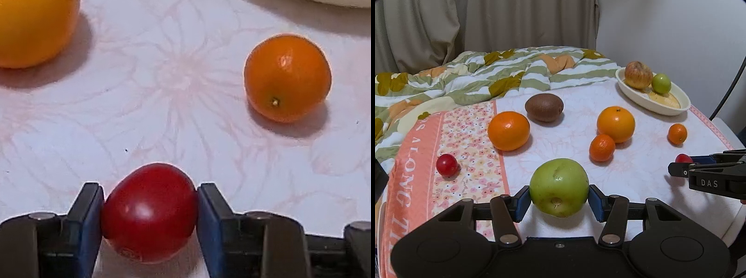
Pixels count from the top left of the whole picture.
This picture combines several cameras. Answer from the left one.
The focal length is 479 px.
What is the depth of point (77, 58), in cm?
22.8
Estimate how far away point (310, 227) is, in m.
0.174
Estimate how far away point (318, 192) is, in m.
0.184
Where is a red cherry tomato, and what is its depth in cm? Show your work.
Pixel: (150, 223)
Endpoints: (116, 250), (189, 177)
Span in pixels = sqrt((189 - 116)^2 + (250 - 177)^2) = 103 px
Physical span ≈ 3.0 cm
Depth = focal length * physical span / span in pixels = 479 * 3.0 / 103 = 14.0 cm
